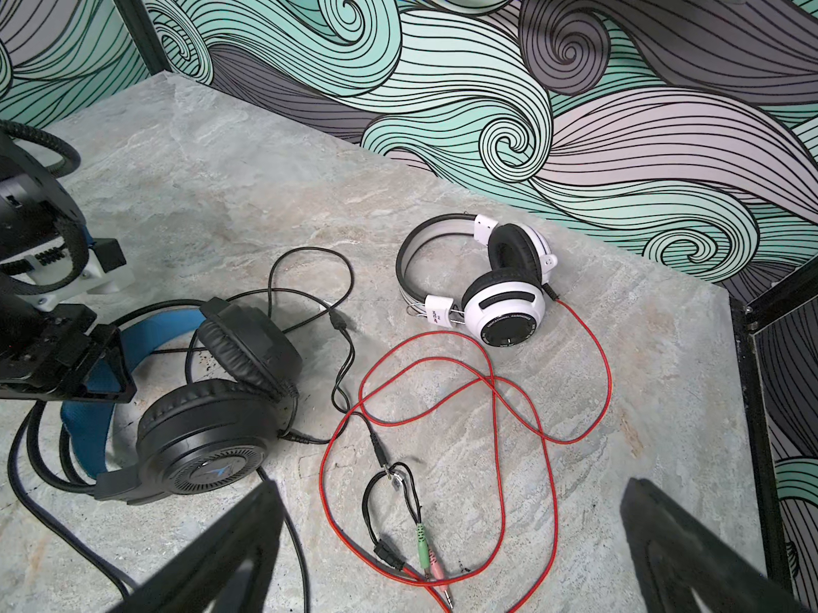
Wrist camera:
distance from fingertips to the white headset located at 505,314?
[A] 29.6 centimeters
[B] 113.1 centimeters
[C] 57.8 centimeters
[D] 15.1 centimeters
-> [A]
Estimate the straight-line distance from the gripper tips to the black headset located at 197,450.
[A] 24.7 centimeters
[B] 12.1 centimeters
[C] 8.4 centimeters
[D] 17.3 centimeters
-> [A]
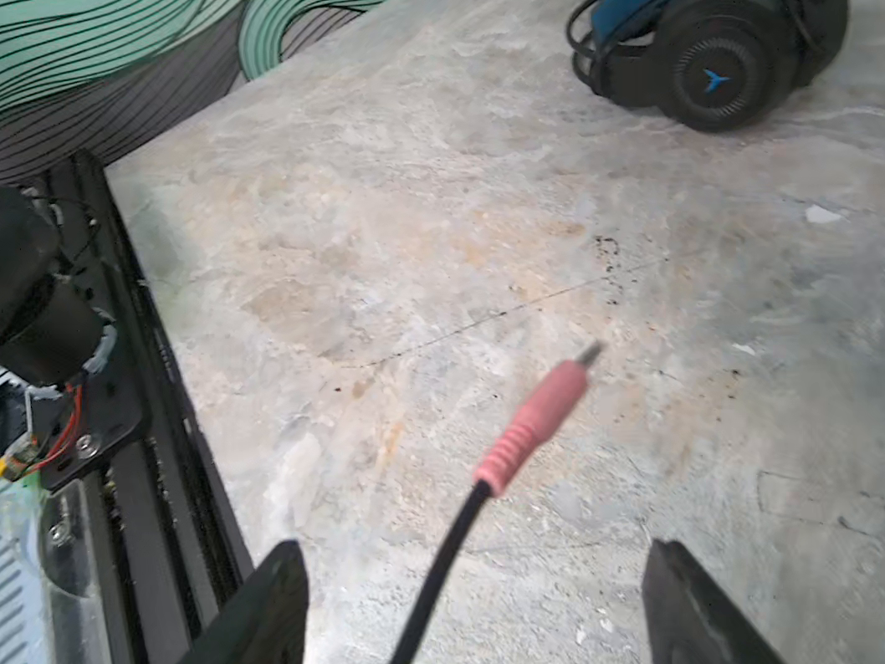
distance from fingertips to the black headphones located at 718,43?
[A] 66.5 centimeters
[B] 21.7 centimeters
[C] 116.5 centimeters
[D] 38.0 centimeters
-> [D]
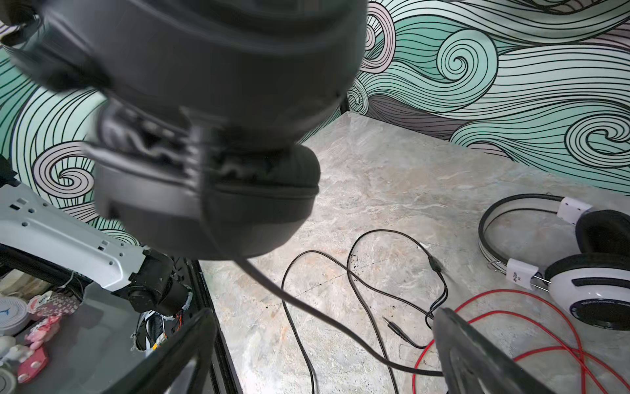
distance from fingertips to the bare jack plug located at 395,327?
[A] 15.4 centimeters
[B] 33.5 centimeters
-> [B]
